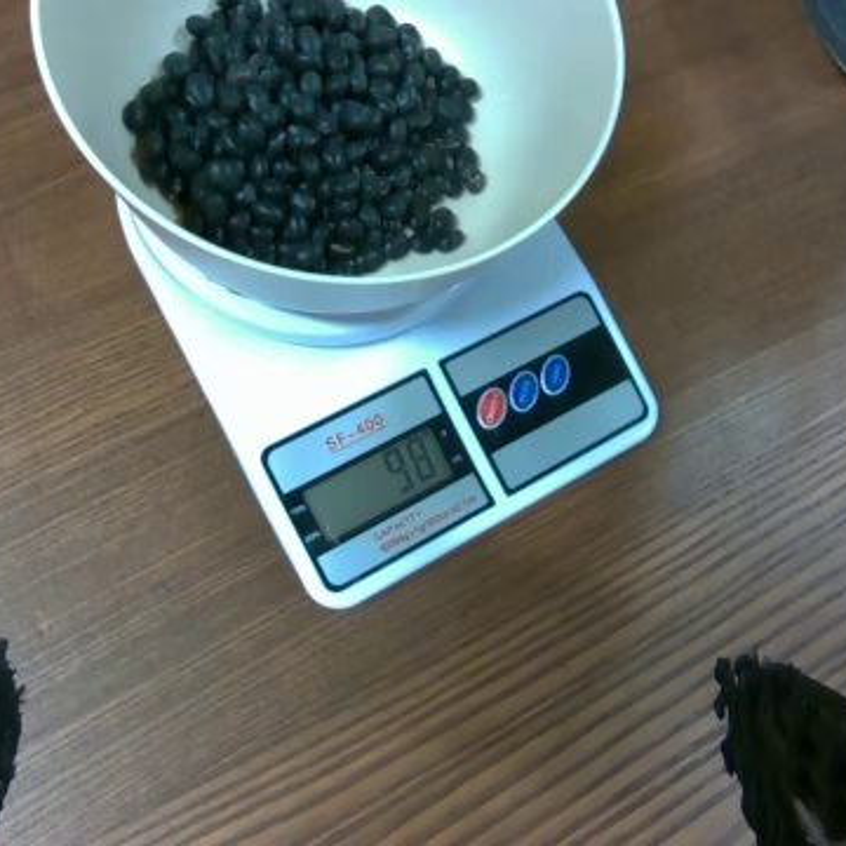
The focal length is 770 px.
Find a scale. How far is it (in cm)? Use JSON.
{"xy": [417, 419], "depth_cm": 27.5}
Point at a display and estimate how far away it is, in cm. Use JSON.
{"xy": [400, 471], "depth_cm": 27.3}
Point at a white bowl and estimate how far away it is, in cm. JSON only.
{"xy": [536, 48], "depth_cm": 26.0}
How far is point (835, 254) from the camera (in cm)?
34.6
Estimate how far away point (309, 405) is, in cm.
26.8
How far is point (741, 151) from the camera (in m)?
0.35
